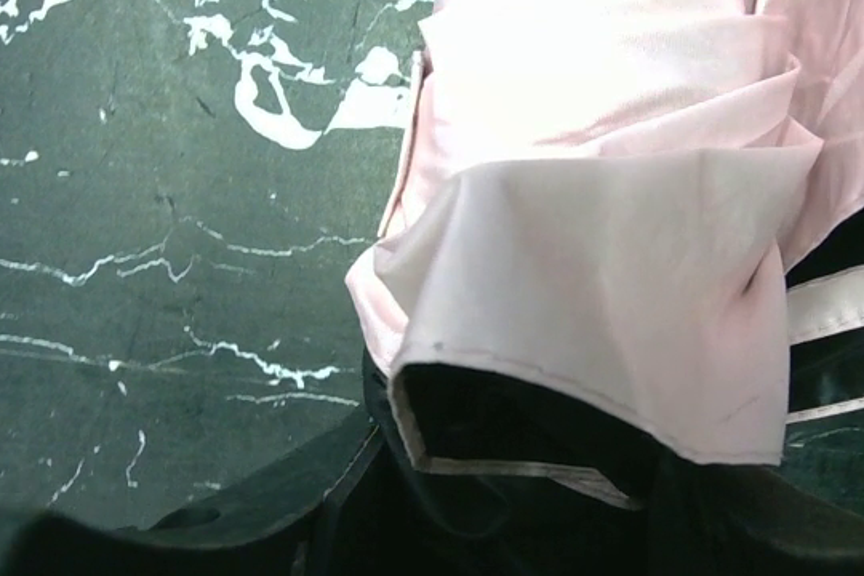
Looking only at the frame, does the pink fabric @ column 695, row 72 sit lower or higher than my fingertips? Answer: higher
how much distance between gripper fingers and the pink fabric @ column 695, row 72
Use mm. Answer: 77
